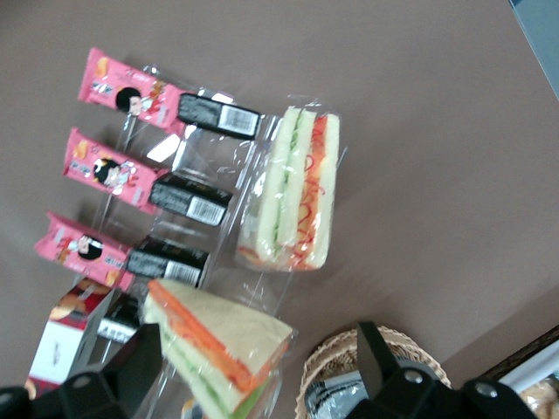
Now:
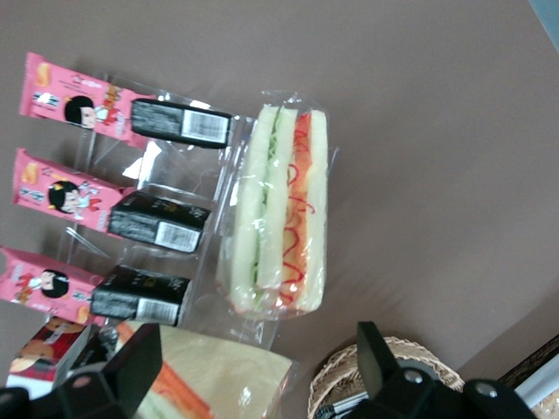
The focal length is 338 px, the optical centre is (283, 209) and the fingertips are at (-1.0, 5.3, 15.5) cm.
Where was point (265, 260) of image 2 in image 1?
[284, 224]
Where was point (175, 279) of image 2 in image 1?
[197, 251]
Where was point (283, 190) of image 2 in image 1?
[301, 175]
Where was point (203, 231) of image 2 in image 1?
[226, 210]
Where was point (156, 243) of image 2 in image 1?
[187, 216]
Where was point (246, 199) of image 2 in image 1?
[272, 178]
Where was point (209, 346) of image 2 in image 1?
[224, 306]
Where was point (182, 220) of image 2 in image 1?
[210, 197]
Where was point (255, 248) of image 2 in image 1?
[277, 215]
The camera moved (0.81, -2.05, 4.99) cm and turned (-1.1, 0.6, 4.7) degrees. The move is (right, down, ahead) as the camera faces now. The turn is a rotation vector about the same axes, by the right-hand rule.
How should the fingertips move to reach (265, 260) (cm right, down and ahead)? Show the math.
In image 1: (284, 224)
Lens distortion: small
With the camera's turn undone = (284, 224) rotated by (1.1, -0.6, -4.7) degrees = (281, 218)
Shift in y = 218 - 260 = -42 px
Pixels from centre = 218 - 209 = 9 px
Depth = (focal length * move down - pixels from centre * move ahead) / shift = (338 * (-2.05) - 9 * 4.99) / (-42) = (-692.9 - 44.91) / (-42) = -737.81 / (-42) = 17.6 cm
Right of the camera = (x - centre x) * depth / focal length = (265 - 283) * 17.6 / 338 = -0.9 cm
Down from the camera = (y - centre y) * depth / focal length = (260 - 209) * 17.6 / 338 = 2.7 cm
Offset = (right, down, depth) - fingertips = (-0.9, 2.7, 17.6) - (-1.0, 5.3, 15.5) = (0.1, -2.6, 2.1) cm
Between the fingers? no
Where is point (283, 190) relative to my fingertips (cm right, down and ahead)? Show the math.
In image 1: (301, 175)
Lens distortion: small
With the camera's turn undone = (301, 175) rotated by (1.1, -0.6, -4.7) degrees = (294, 167)
Shift in y = 167 - 190 = -23 px
Pixels from centre = 167 - 209 = -42 px
Depth = (focal length * move down - pixels from centre * move ahead) / shift = (338 * (-2.05) - (-42) * 4.99) / (-23) = (-692.9 - (-209.58)) / (-23) = -483.32 / (-23) = 21.0 cm
Right of the camera = (x - centre x) * depth / focal length = (283 - 283) * 21.0 / 338 = 0.0 cm
Down from the camera = (y - centre y) * depth / focal length = (190 - 209) * 21.0 / 338 = -1.2 cm
Offset = (right, down, depth) - fingertips = (0.0, -1.2, 21.0) - (-1.0, 5.3, 15.5) = (1.0, -6.5, 5.5) cm
Between the fingers? no
